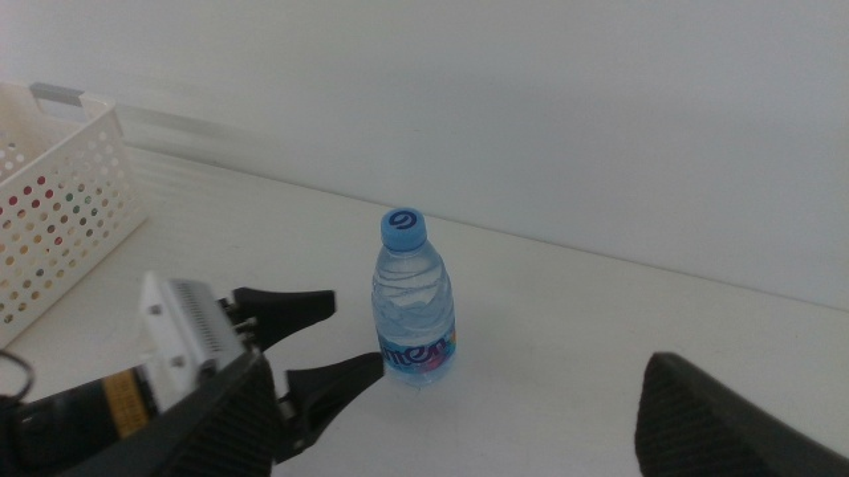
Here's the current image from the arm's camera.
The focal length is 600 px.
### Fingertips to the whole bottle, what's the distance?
32.4 cm.

